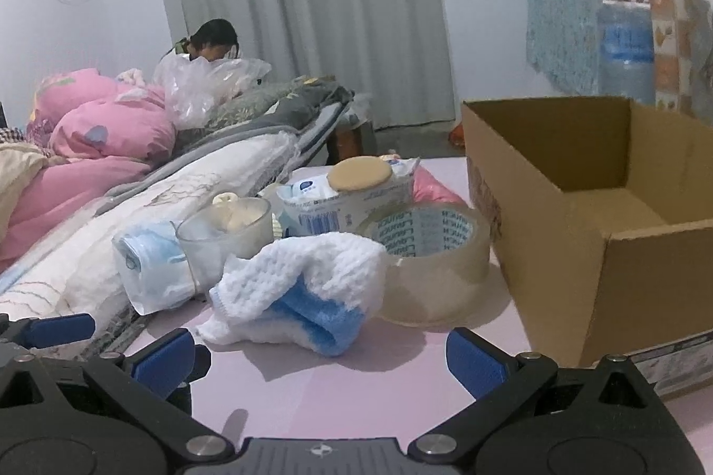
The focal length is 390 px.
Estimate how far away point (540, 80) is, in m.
2.088
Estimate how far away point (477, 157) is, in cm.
33.2
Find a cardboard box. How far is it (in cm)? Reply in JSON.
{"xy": [613, 206], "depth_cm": 34.9}
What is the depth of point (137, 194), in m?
0.493
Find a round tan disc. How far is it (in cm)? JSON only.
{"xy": [355, 172], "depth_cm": 31.4}
